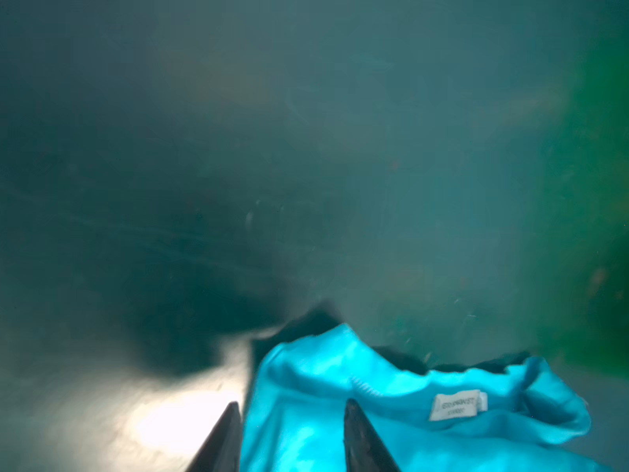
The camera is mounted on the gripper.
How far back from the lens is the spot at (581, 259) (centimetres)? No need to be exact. 21 cm
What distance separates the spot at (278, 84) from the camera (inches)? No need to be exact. 4 in
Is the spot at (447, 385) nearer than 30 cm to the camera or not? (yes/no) yes
